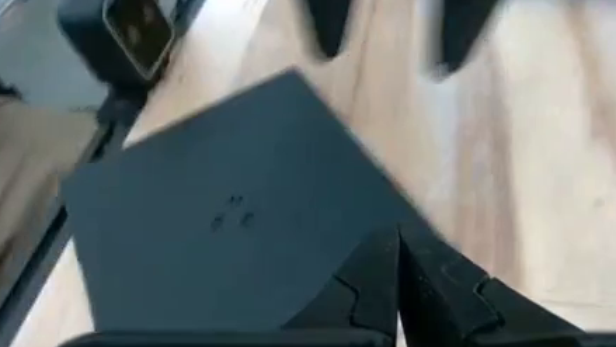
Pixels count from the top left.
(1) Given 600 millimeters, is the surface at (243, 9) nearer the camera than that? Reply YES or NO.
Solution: YES
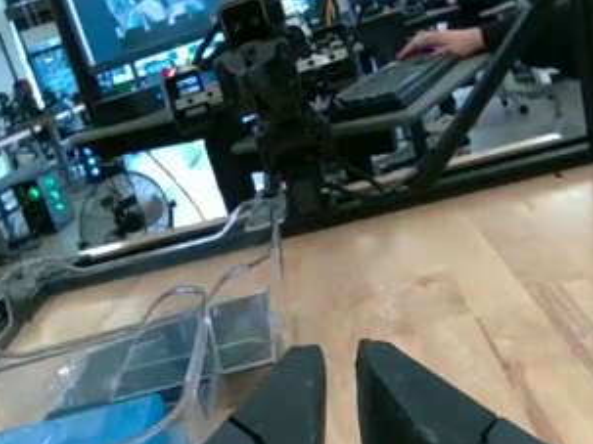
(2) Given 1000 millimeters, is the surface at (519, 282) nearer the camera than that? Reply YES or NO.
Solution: YES
